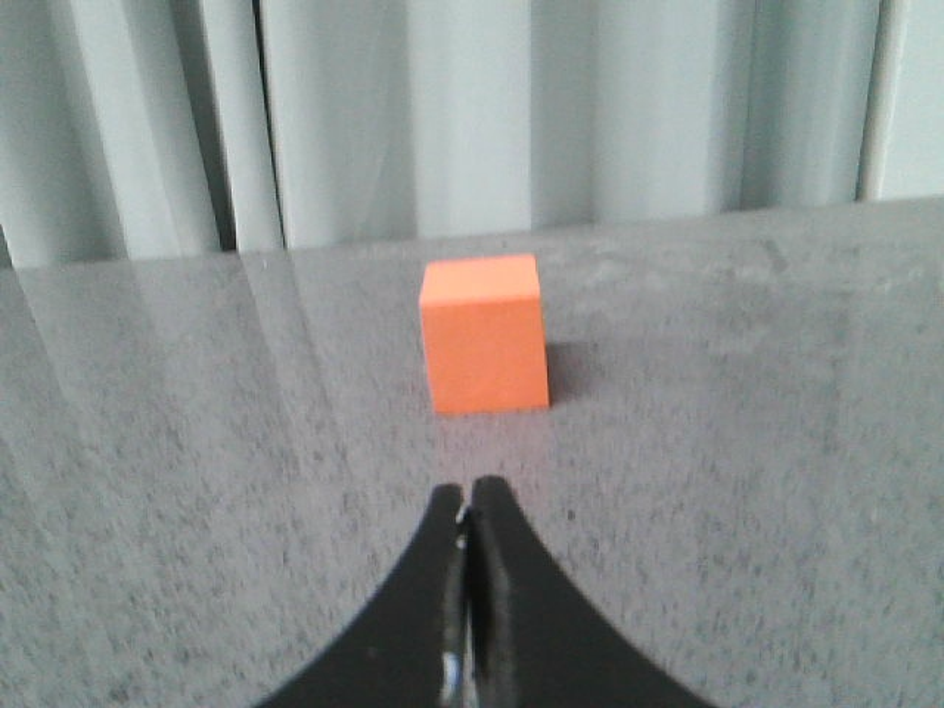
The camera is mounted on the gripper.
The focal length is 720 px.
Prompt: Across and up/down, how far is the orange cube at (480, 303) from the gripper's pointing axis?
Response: right 1 mm and down 35 mm

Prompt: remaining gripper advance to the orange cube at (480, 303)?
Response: about 231 mm

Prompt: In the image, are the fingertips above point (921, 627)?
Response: yes

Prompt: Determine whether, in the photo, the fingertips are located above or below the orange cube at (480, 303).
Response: below

